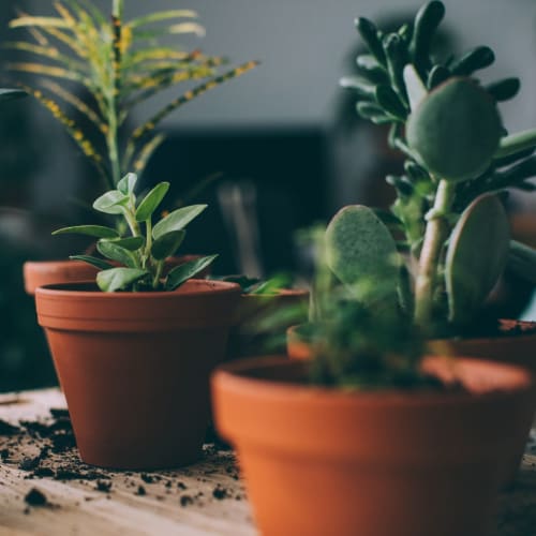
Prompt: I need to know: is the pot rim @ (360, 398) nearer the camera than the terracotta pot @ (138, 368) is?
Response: yes

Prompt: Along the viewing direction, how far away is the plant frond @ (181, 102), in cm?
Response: 73.8

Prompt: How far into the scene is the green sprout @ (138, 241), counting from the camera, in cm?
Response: 61.2

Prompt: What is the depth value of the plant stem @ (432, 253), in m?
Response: 0.585

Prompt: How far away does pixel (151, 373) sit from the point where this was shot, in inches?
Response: 24.0

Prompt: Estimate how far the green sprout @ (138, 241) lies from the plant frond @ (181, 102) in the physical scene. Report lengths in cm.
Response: 15.3

